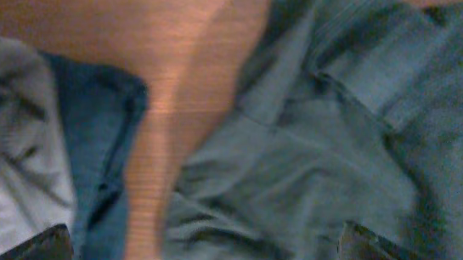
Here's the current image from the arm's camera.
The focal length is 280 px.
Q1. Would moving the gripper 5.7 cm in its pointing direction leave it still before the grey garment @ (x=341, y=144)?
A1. Yep.

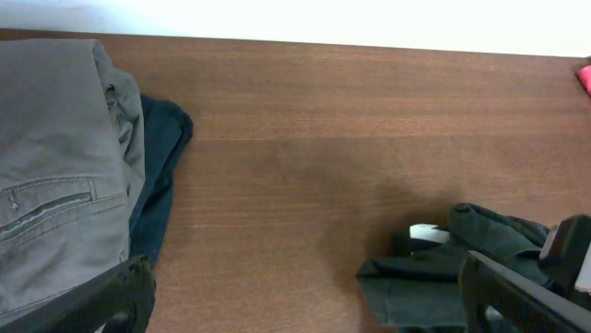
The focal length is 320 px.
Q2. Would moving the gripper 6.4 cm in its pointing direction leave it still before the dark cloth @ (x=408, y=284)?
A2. Yep.

